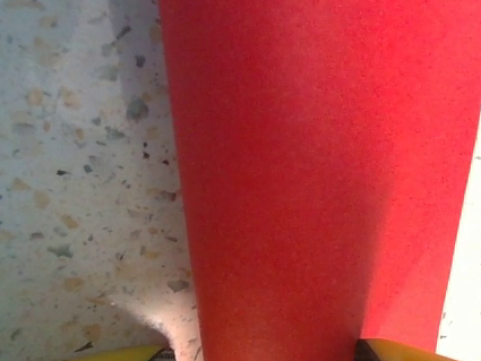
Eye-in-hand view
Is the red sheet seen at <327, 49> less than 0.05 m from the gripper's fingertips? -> no
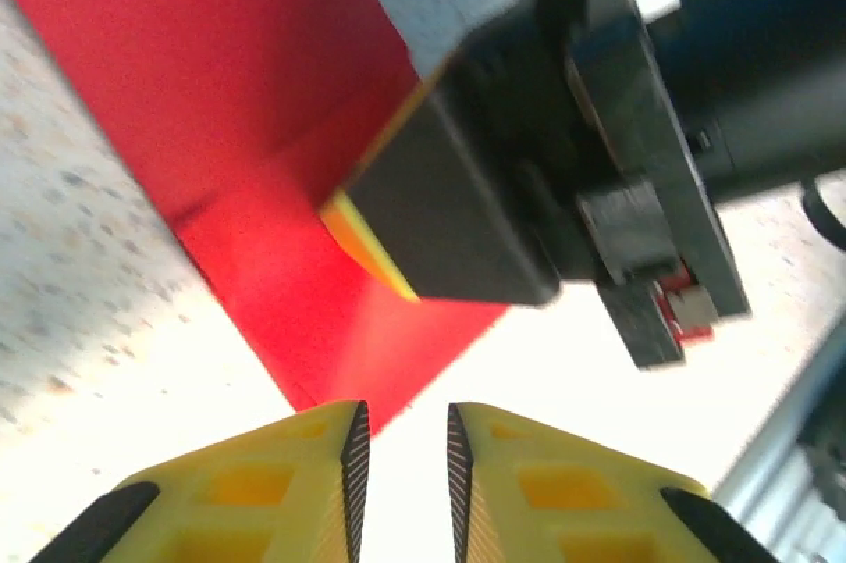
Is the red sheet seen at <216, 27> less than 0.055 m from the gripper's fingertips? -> no
